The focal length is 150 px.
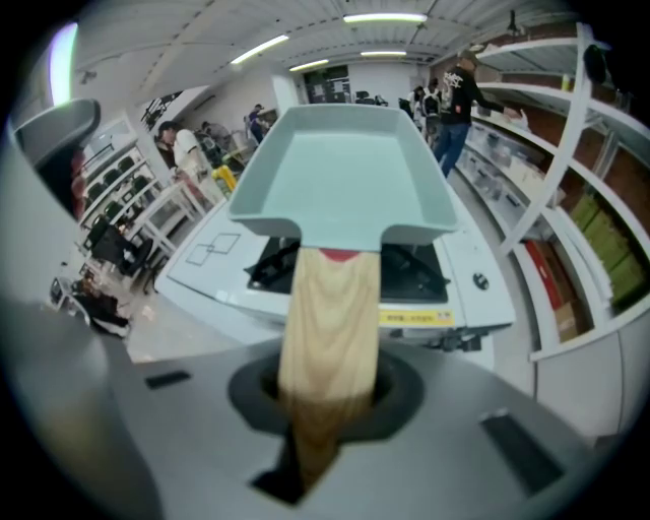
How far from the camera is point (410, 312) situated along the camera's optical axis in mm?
123

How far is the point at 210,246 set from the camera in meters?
0.367

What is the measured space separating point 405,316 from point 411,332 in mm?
17

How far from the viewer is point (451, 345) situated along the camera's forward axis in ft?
0.365

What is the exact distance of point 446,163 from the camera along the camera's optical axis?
1471 mm

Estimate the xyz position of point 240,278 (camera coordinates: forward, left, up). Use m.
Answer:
(0.173, 0.111, -0.029)

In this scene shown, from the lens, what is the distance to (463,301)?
4.58 inches

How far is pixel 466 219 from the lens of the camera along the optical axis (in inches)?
7.12

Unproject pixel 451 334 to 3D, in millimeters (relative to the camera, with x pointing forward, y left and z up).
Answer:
(113, -116, -75)

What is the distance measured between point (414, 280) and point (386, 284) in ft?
0.097

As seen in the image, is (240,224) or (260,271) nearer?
(260,271)

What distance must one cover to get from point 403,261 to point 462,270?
0.070 meters

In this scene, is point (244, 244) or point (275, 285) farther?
point (244, 244)

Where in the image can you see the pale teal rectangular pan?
(345, 163)

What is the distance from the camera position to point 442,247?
15.6cm

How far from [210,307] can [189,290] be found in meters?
0.103

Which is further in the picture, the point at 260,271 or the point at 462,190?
the point at 462,190

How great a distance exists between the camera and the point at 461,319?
0.108 m
